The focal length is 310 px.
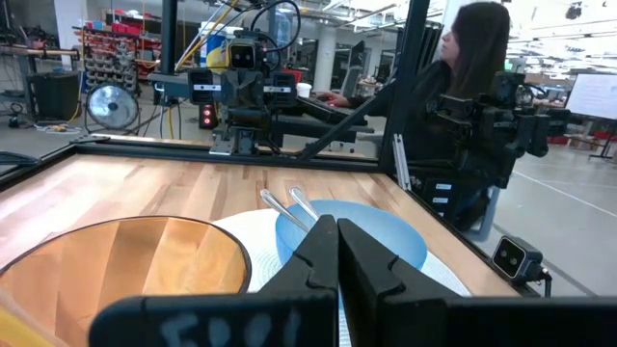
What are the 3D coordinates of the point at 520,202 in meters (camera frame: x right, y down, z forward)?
(1.793, 0.228, 2.654)

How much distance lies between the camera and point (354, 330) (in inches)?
3.18

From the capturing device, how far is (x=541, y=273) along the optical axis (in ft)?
1.671

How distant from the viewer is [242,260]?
0.153 metres

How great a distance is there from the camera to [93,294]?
0.486ft

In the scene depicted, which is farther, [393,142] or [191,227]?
[393,142]

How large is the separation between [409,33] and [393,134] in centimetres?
27.0

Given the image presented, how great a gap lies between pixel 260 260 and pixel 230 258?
33.7cm

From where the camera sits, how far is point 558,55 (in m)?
4.195

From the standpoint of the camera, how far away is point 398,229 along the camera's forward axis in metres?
0.443

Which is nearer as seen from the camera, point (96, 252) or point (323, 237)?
point (323, 237)

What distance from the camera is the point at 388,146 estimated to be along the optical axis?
92.7cm

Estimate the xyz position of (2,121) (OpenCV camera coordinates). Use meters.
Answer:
(-2.919, -0.515, 2.927)

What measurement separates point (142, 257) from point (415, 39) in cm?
82.5

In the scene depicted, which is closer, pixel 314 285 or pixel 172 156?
pixel 314 285

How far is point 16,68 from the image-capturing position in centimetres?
334.9

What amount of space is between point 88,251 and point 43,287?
24mm

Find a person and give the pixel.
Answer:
(472, 87)
